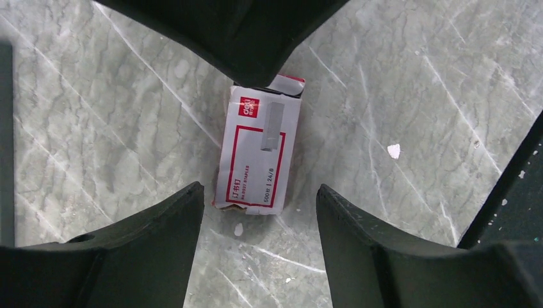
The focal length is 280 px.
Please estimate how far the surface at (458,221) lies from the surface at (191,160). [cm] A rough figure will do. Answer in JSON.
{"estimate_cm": 17}

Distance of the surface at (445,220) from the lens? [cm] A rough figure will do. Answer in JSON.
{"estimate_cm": 18}

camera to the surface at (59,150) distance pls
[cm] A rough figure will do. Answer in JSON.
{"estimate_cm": 15}

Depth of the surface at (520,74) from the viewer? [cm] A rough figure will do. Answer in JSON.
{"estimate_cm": 17}

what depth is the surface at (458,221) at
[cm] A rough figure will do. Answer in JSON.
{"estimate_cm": 18}

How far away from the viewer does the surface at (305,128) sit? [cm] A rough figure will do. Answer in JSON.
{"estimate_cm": 16}

